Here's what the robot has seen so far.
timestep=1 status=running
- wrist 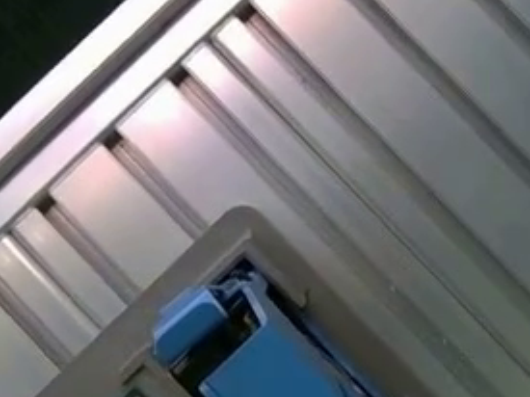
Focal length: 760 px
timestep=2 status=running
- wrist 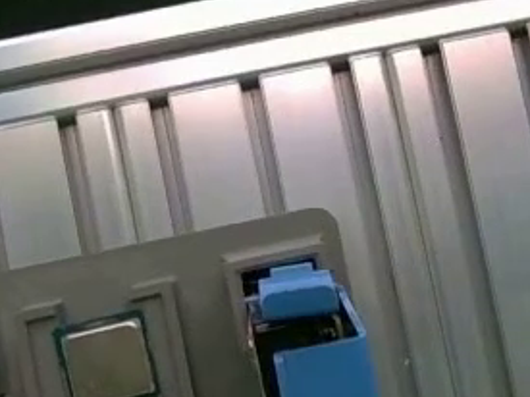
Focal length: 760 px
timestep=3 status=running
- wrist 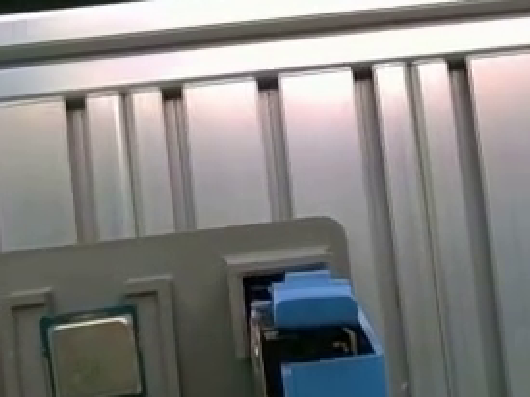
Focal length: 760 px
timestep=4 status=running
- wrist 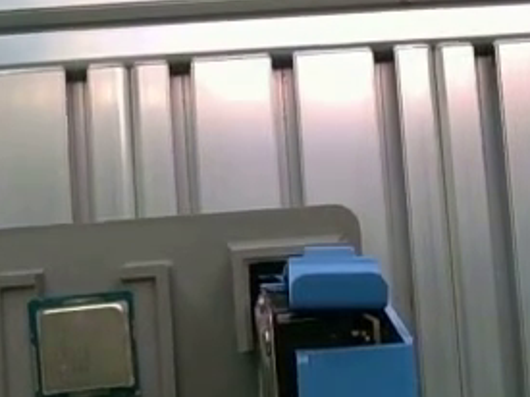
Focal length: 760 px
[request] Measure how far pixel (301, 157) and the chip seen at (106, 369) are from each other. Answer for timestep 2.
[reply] 11.7 centimeters.
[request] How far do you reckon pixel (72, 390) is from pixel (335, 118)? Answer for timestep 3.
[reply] 14.7 centimeters.
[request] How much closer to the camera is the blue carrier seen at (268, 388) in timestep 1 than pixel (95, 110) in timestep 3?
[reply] 14.4 centimeters.
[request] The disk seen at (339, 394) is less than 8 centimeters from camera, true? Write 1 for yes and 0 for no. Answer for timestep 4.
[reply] 0
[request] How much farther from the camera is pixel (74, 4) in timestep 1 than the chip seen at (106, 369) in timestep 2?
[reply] 84.3 centimeters.
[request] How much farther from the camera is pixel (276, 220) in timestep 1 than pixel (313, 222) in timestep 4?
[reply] 4.2 centimeters.
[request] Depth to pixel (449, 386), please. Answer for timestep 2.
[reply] 31.9 centimeters.
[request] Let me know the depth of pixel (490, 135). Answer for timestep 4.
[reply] 29.5 centimeters.
